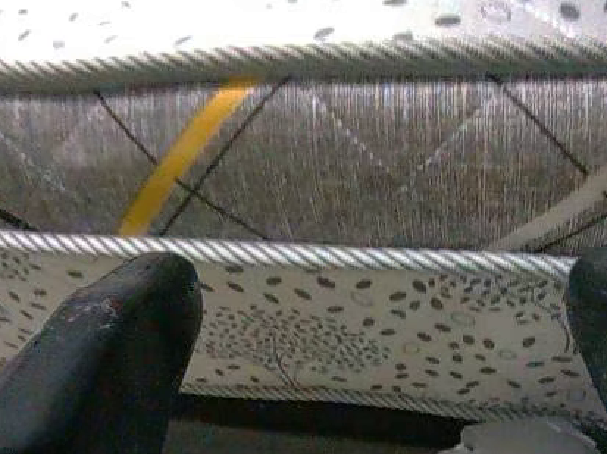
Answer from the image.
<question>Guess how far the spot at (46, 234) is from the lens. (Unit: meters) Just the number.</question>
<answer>0.248</answer>
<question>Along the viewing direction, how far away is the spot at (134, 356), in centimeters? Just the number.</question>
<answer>7.5</answer>
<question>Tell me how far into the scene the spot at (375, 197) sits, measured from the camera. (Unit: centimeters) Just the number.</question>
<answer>19.7</answer>
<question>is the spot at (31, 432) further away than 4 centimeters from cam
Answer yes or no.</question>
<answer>Yes</answer>
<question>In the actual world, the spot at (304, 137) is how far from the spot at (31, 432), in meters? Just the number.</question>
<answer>0.146</answer>
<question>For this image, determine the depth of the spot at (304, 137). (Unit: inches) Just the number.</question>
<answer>7.6</answer>
